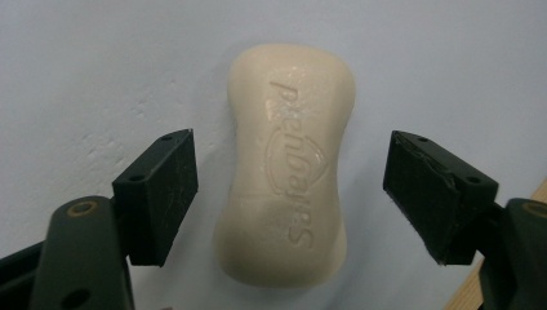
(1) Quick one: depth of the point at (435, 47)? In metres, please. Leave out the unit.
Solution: 0.141
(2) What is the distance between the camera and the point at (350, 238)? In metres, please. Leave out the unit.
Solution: 0.132
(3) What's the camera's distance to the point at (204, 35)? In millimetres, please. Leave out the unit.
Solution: 129
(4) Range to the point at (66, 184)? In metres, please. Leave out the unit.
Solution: 0.120
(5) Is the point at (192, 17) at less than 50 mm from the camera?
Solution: No
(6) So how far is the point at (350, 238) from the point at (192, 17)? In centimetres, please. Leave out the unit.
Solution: 12.6
